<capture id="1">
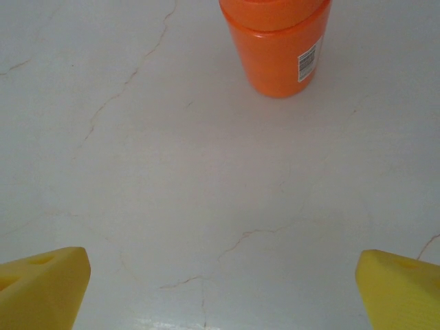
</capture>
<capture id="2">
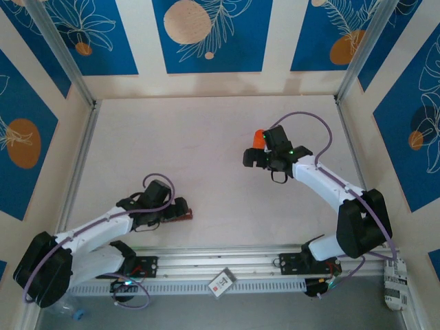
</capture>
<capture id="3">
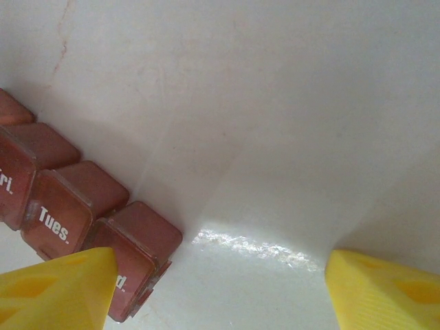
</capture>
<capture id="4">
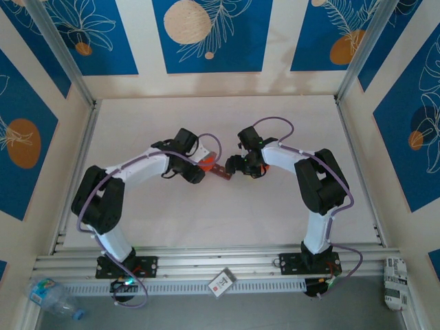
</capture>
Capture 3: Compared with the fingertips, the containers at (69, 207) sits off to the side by 6 cm left.
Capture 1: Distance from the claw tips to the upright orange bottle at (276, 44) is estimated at 10 cm.
